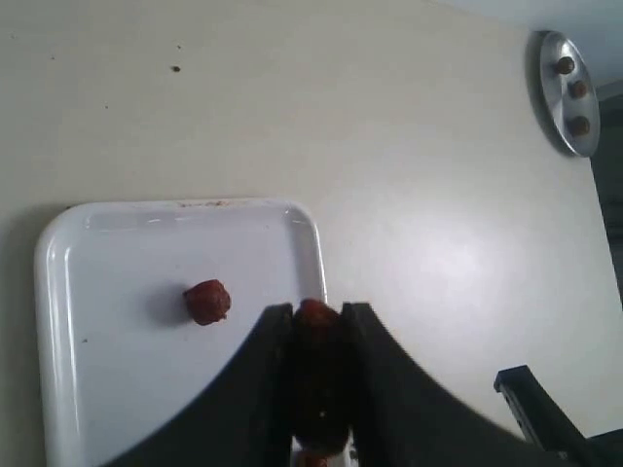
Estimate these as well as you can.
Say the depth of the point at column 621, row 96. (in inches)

Looks like 47.9 inches.

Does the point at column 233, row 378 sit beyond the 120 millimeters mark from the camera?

No.

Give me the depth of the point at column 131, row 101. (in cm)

Its depth is about 31.0 centimeters.

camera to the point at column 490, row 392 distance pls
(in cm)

The depth is 50.6 centimeters.

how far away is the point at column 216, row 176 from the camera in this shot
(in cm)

34.0 centimeters or so.

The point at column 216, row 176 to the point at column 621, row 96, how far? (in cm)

Around 125.0 centimeters.

